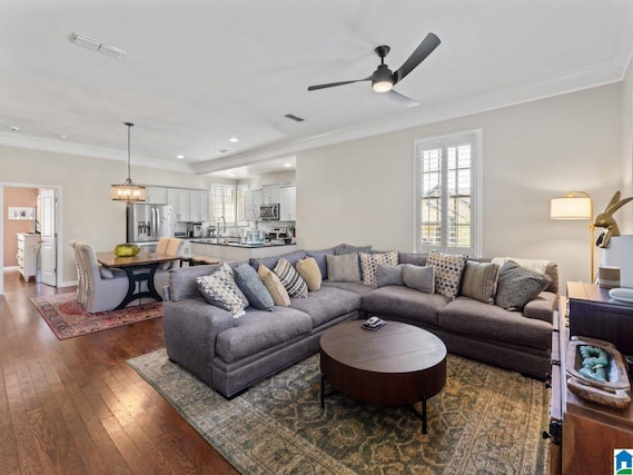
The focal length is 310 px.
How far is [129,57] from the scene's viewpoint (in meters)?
2.98

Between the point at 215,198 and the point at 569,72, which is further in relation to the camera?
the point at 215,198

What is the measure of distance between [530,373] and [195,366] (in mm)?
2842

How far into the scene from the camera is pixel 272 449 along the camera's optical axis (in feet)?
5.95

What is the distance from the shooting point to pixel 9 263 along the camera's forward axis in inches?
326

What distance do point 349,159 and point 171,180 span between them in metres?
5.09

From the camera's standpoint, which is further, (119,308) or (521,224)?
(119,308)

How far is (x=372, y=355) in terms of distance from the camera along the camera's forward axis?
211cm

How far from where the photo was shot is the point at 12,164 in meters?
5.72

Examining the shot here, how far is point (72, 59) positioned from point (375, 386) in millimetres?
3964

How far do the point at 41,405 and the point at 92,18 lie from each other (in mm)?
2946

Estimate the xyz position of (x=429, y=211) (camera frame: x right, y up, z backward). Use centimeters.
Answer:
(163, 37, -432)

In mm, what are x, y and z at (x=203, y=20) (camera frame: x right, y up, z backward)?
(-883, 1699, -2419)

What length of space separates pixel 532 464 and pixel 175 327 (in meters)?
2.74

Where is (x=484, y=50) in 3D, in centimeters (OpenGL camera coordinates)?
(158, 175, -281)

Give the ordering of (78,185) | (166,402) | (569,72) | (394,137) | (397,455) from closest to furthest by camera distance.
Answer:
(397,455), (166,402), (569,72), (394,137), (78,185)

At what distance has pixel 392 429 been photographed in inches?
77.0

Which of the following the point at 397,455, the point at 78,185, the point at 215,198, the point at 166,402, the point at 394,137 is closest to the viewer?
the point at 397,455

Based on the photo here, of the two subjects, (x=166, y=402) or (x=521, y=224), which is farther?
(x=521, y=224)

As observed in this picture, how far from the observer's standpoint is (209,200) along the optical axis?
869 centimetres

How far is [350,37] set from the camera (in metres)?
2.61

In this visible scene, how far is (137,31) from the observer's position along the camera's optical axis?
2577 millimetres

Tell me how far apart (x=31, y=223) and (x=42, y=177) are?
3398 millimetres
